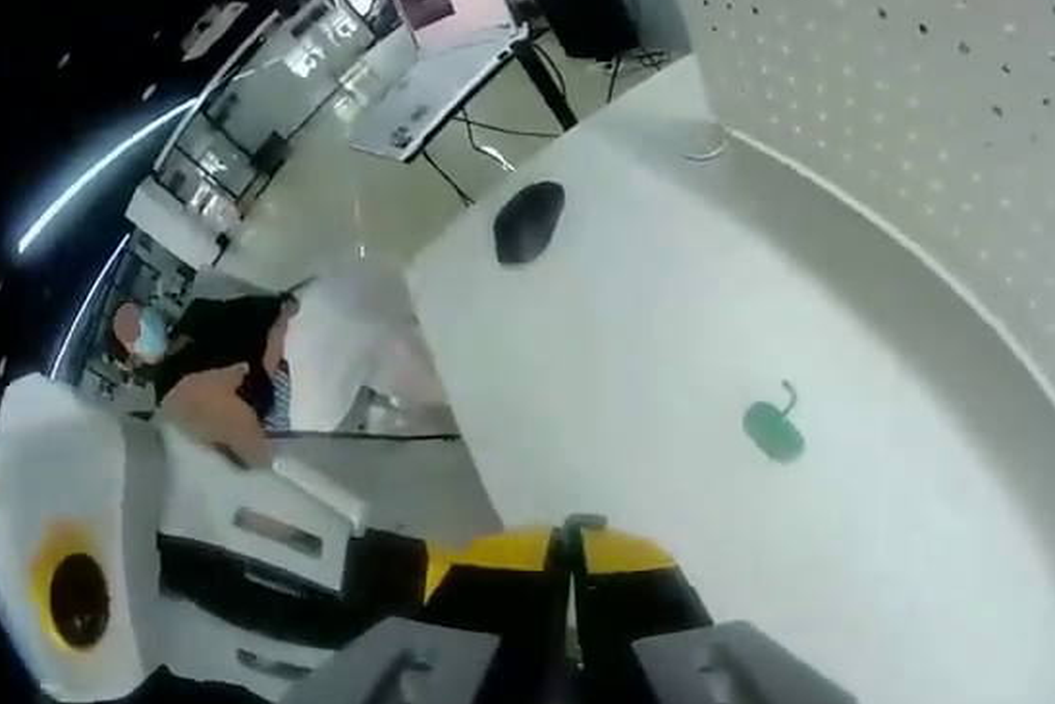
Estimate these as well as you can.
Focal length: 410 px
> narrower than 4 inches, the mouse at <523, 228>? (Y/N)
Y
